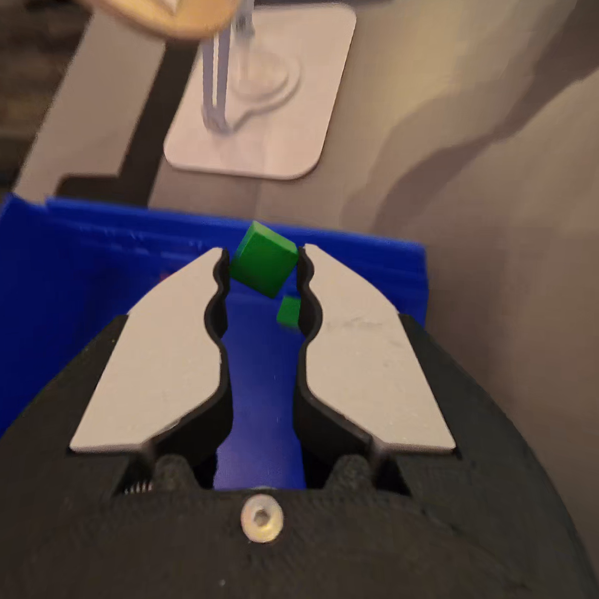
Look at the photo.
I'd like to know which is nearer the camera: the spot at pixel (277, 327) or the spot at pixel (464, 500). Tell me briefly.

The spot at pixel (464, 500) is closer.

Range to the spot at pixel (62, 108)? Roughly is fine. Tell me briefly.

That's 39 centimetres.

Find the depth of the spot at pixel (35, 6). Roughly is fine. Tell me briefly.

The depth is 185 centimetres.

